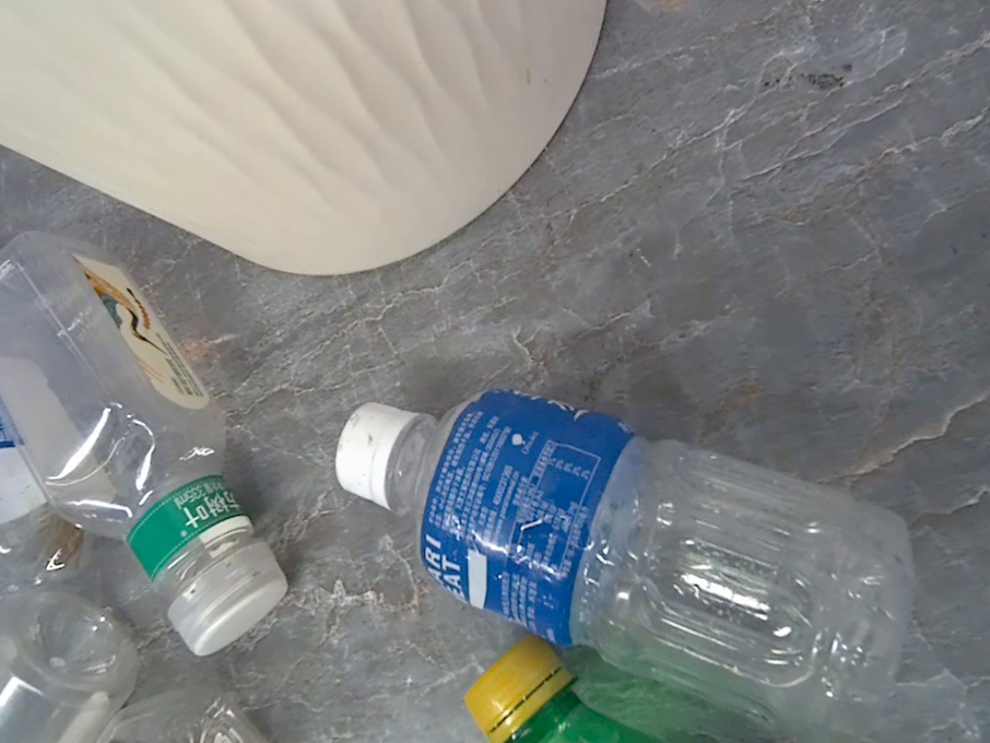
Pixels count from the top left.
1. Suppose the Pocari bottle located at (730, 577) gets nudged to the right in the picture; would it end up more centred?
no
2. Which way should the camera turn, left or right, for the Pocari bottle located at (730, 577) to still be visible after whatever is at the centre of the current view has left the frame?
right
